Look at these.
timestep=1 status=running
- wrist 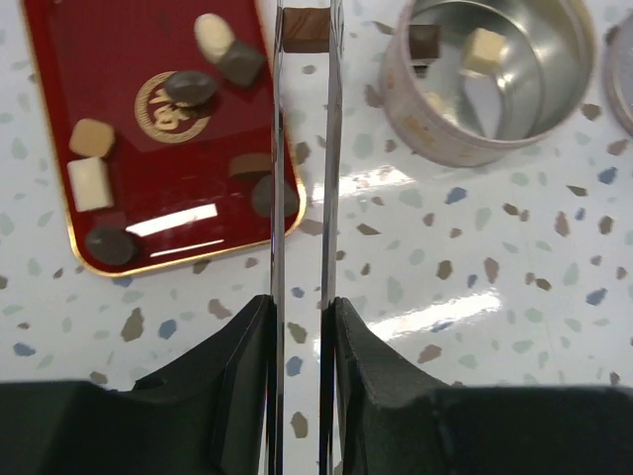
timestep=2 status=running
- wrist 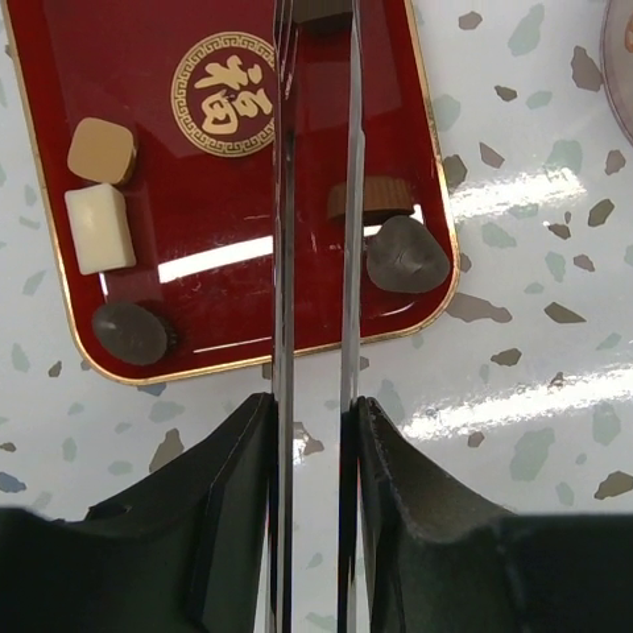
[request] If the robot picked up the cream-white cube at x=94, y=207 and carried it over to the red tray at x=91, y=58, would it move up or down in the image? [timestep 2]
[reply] up
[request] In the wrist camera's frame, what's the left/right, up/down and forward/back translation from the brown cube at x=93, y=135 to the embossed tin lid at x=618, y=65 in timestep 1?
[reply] right 41.7 centimetres, up 7.3 centimetres, forward 4.5 centimetres
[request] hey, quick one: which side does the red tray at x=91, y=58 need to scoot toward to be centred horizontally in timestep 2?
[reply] right
